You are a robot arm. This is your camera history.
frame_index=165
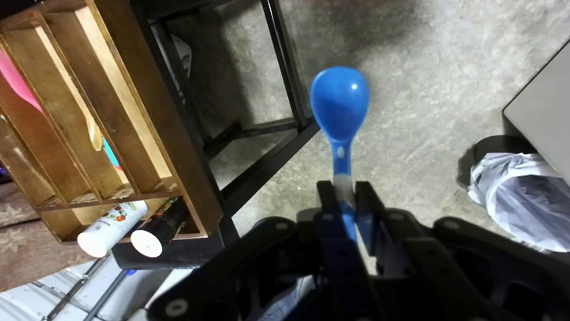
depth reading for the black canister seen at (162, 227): 40.9 centimeters
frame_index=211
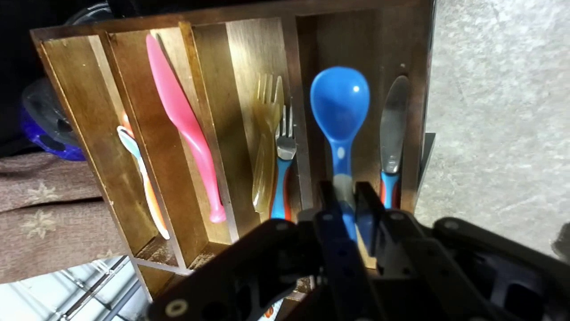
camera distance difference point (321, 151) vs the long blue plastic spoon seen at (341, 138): 7.8 centimeters
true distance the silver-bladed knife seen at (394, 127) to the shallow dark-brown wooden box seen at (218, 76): 13.0 centimeters
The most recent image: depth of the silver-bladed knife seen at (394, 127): 21.5 centimeters
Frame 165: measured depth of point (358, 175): 115.2 centimeters
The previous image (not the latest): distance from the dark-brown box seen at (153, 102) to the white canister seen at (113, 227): 19.1 centimeters
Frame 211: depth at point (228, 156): 25.9 centimeters
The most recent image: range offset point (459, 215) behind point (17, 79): 24.5 centimeters
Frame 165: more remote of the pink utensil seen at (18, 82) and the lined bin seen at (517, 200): the lined bin
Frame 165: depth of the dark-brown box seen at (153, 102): 38.3 centimeters
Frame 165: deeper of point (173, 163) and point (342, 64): point (342, 64)
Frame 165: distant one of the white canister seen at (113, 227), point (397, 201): point (397, 201)
